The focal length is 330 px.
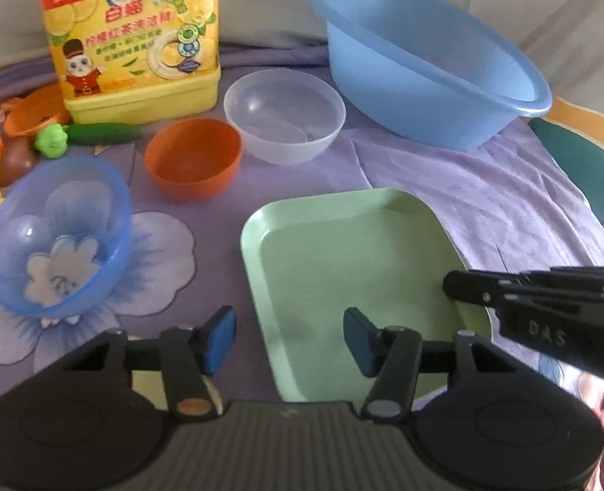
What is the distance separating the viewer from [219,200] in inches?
8.61

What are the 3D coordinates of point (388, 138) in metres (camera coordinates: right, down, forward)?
(0.081, -0.099, 0.282)

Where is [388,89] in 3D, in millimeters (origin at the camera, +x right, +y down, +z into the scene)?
(73, -129, 242)

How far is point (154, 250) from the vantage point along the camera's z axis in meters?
0.190

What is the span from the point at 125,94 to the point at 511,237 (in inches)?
13.85

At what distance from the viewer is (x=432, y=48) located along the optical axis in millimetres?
363

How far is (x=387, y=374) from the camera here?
7.6 centimetres

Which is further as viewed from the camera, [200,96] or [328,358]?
[200,96]

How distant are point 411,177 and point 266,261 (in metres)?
0.146

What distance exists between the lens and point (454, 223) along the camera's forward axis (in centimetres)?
23.8

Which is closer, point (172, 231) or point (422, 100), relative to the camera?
point (172, 231)

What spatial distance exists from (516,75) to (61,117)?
493mm

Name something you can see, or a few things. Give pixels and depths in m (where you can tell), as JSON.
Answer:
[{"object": "translucent blue bowl", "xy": [56, 233], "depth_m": 0.182}, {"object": "lilac cloth", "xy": [481, 199], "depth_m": 0.260}, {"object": "yellow detergent jug", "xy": [128, 38], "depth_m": 0.180}, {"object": "clear plastic bowl", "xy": [285, 115]}, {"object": "opaque orange bowl", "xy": [193, 158], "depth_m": 0.218}, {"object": "large glossy blue basin", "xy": [428, 65], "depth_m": 0.191}]

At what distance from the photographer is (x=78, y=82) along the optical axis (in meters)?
0.194

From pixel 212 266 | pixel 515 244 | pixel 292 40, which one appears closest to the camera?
pixel 212 266

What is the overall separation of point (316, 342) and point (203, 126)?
163mm

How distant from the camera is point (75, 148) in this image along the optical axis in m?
0.229

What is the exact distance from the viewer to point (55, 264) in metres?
0.171
